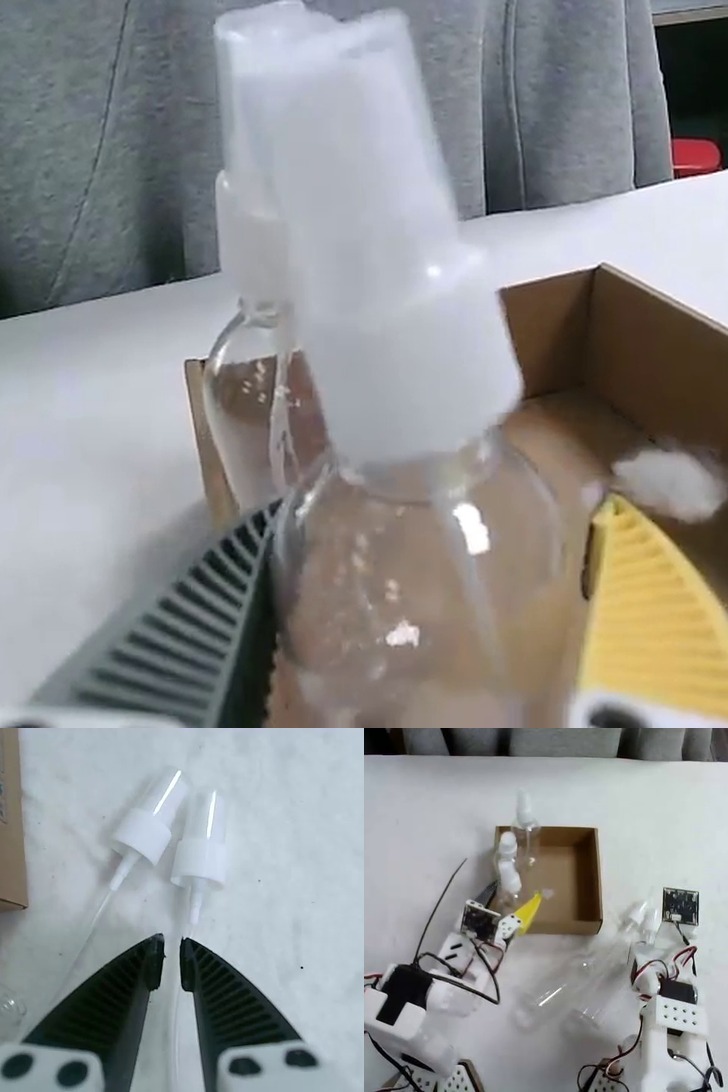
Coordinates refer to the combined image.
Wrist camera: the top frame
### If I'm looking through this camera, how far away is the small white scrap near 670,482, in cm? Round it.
roughly 22 cm

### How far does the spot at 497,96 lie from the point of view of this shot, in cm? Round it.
roughly 42 cm

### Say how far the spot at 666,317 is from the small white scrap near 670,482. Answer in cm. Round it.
roughly 5 cm

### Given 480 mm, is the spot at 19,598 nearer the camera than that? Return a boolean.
true

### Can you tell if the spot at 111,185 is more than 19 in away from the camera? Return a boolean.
false

